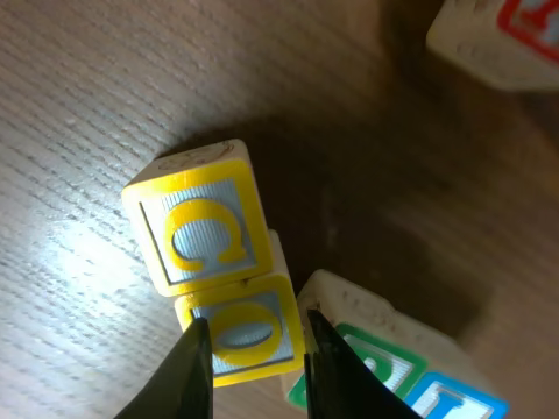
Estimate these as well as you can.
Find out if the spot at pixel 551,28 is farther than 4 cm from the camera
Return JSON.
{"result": true}
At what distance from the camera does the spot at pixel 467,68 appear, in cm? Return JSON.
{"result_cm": 11.0}
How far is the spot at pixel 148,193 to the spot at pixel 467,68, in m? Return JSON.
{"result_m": 0.094}
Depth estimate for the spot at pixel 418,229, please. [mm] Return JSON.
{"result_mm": 128}
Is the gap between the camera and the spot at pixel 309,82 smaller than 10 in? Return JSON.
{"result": true}
